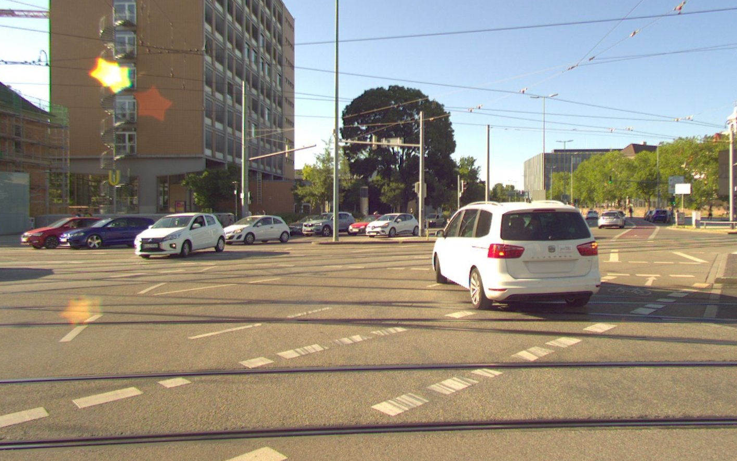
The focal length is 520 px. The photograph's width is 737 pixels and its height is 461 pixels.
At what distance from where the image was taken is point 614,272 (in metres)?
7.20

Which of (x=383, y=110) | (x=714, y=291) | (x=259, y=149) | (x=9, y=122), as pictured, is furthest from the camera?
(x=259, y=149)

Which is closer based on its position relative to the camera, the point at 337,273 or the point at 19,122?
the point at 337,273

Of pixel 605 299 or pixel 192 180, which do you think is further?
pixel 192 180

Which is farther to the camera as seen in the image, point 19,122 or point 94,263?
point 19,122

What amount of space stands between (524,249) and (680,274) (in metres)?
7.54

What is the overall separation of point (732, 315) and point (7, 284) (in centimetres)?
1420

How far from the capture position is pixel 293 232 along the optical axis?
28714 millimetres

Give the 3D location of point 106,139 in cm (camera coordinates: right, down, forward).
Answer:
(-2862, -972, 5741)

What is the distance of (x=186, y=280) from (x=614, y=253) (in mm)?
9183

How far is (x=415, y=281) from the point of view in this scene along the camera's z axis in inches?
461

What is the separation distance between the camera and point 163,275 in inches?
533

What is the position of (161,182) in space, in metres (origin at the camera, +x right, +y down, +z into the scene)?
(-26.40, -6.03, 67.01)

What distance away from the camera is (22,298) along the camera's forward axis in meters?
9.91

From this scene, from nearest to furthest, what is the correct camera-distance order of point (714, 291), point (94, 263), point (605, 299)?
point (605, 299), point (714, 291), point (94, 263)

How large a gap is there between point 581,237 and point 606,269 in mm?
565

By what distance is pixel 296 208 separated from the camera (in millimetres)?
57339

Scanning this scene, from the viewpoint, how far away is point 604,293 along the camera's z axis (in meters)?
7.11

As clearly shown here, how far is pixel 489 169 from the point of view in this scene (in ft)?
113

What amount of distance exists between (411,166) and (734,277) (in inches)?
2331

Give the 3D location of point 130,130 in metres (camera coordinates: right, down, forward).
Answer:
(-27.07, -11.16, 59.72)

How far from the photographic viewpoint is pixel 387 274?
13300 millimetres

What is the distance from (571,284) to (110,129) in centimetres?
6308
